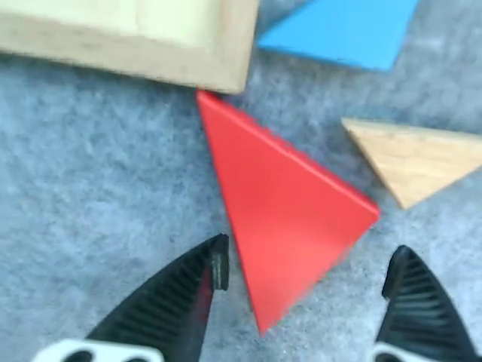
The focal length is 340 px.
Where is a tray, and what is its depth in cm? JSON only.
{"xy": [151, 53], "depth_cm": 8.7}
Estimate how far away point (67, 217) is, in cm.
11.7
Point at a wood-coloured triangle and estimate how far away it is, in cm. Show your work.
Pixel: (414, 158)
Endpoints: (402, 208), (413, 127)
Span in pixels = √((413 − 402)² + (208 − 127)²) = 82 px
Physical span ≈ 2.5 cm
Depth = focal length × physical span / span in pixels = 340 × 2.5 / 82 = 10.4 cm
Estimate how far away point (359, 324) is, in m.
0.14
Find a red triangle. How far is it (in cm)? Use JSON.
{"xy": [286, 227], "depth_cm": 10.6}
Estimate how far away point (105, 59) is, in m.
0.09
